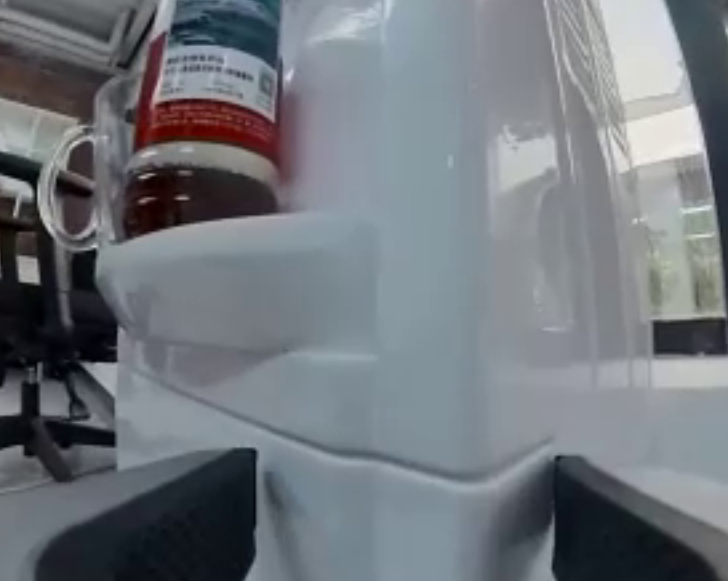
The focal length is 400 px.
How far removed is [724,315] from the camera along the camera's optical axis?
1.306 feet

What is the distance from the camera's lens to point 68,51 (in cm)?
255.6

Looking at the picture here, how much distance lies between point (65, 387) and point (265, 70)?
1.088 m

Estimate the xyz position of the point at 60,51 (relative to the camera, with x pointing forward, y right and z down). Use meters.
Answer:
(2.539, -2.484, -1.832)

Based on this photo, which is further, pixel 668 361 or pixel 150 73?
pixel 668 361

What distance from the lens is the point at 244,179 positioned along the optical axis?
14.6cm

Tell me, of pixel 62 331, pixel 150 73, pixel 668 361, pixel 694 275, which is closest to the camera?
pixel 150 73

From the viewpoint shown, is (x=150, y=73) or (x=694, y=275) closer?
(x=150, y=73)

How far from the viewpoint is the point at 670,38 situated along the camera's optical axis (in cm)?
49.3

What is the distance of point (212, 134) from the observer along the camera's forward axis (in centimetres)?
13.8

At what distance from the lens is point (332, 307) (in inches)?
4.01

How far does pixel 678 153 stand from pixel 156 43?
698 mm

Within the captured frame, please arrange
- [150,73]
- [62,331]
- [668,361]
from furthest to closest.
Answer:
[62,331]
[668,361]
[150,73]

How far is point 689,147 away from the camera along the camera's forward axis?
488mm

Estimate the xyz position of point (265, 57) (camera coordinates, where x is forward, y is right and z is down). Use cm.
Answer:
(15.2, -4.3, -9.6)

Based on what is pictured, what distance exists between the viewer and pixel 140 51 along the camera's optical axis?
276.4cm

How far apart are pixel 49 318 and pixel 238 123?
0.824 m

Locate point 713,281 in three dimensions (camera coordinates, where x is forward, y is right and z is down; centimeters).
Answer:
(46.2, 50.4, -0.5)

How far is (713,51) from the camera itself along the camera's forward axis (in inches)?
15.69

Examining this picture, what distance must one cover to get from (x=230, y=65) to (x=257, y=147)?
0.034 metres

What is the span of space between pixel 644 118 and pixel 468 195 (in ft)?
2.277

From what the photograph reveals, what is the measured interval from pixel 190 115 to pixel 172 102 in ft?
0.033
